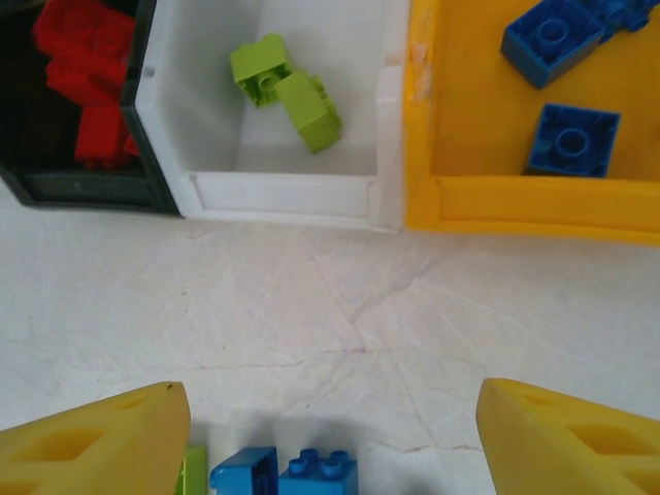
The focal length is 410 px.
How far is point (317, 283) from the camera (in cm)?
22.8
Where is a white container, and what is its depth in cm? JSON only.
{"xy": [234, 160], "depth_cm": 25.1}
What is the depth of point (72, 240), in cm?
28.1
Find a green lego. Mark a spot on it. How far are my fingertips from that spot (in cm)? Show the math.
Where the fingertips would meet: pixel (331, 401), depth ~ 9.3 cm
Green lego: pixel (305, 100), depth ~ 21.1 cm
Ahead = object depth - fingertip depth = 21.1 - 9.3 = 11.8 cm
Right of the fingertips ~ -1.2 cm
Down from the fingertips ~ -11.2 cm
Distance = sqrt(ahead**2 + right**2 + down**2) = sqrt(11.8**2 + (-1.2)**2 + (-11.2)**2) = 16.3 cm
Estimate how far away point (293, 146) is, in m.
0.24
